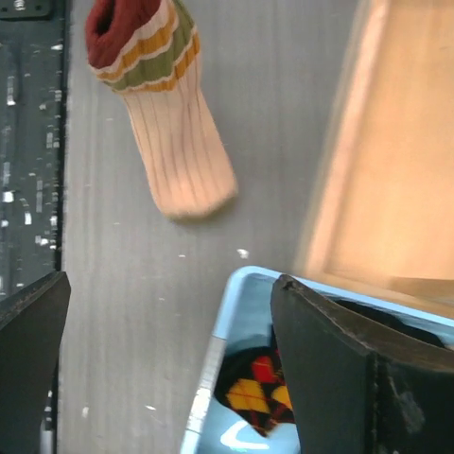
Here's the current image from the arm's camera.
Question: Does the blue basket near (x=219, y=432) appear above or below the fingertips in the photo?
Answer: below

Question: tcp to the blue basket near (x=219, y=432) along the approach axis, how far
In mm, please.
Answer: about 26 millimeters

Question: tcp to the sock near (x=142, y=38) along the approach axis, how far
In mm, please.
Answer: about 94 millimeters

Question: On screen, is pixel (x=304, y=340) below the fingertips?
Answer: yes

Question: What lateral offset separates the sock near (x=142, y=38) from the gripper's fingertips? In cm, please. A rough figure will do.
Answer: left by 1 centimeter

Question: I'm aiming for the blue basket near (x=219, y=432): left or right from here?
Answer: right

